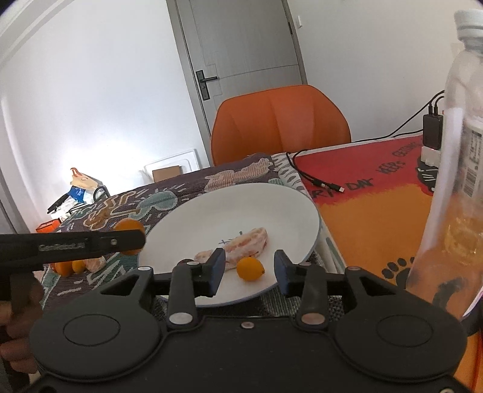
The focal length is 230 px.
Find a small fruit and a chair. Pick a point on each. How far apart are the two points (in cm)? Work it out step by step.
Small fruit: at (250, 269), depth ~ 20.4 cm
Chair: at (280, 121), depth ~ 77.9 cm
Gap in the image plane ~ 36.7 cm
Depth gap = 77.9 - 20.4 = 57.5 cm
Straight-line distance = sqrt(gap in the image plane**2 + depth gap**2) = sqrt(36.7**2 + 57.5**2) = 68.2 cm
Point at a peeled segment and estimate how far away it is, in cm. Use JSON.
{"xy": [250, 242], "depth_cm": 23.6}
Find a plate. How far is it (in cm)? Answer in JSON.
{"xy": [187, 212], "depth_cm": 31.5}
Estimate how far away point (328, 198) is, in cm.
33.4
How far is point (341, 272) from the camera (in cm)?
19.3
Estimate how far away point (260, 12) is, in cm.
128.0
